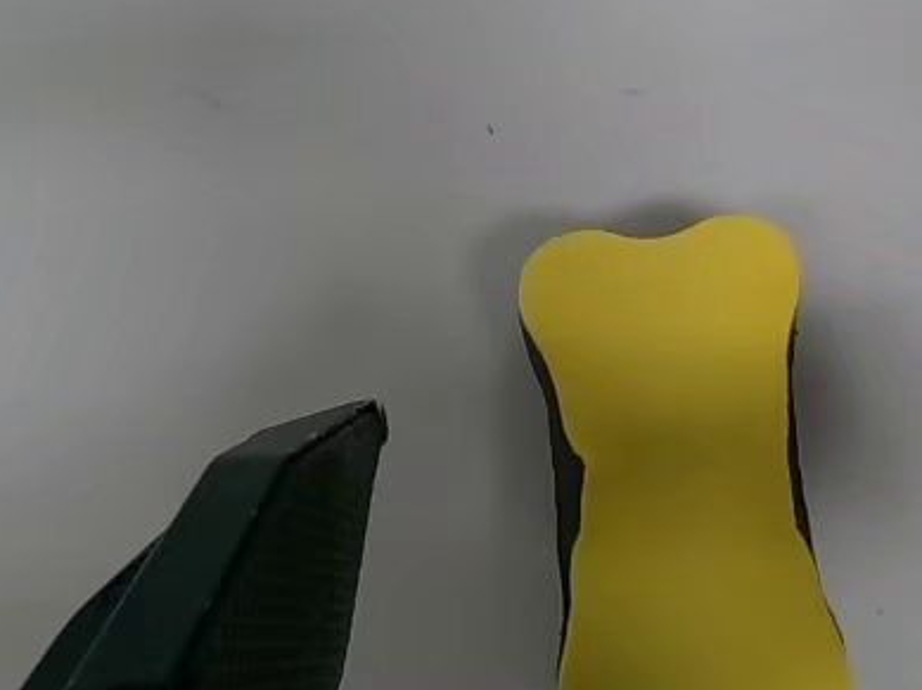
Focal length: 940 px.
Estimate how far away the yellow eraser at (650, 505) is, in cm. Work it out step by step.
Real size ≈ 3.0 cm
Edges: (560, 515), (800, 490)
Size in the image = √((800 - 560)² + (515 - 490)²) = 241 px
Distance from the camera = focal length · real size / size in the image = 940 · 3.0 / 241 = 11.7 cm
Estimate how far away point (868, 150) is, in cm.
14.1
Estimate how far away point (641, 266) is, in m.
0.120
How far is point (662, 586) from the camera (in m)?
0.110
